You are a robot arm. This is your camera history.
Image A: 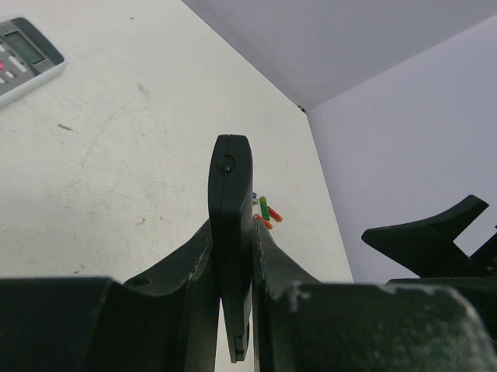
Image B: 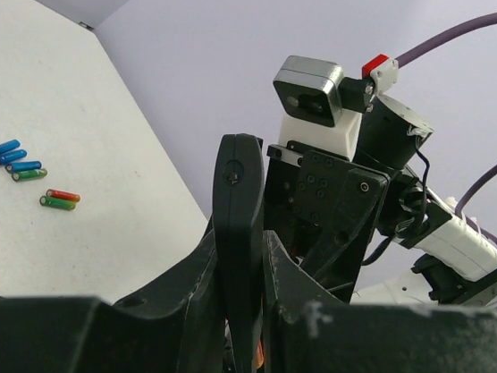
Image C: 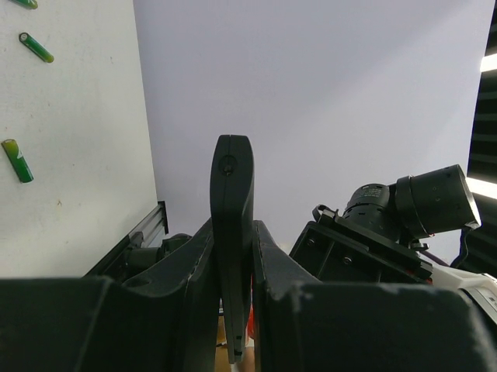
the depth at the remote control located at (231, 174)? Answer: 3.6 inches.
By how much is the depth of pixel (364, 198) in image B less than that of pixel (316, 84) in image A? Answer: 26.3 inches.
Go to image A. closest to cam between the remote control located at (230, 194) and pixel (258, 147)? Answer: The remote control located at (230, 194).
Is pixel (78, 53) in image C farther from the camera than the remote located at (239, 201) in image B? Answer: Yep.
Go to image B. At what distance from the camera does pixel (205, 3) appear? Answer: 32.6 inches.
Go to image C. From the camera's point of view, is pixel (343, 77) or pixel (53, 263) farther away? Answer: Pixel (343, 77).
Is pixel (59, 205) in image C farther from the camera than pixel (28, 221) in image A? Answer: Yep.
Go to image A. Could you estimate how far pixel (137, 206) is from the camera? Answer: 12.4 inches.
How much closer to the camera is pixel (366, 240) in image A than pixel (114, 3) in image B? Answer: 20.8 inches.
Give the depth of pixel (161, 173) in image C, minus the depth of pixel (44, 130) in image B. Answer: 13.0 inches.
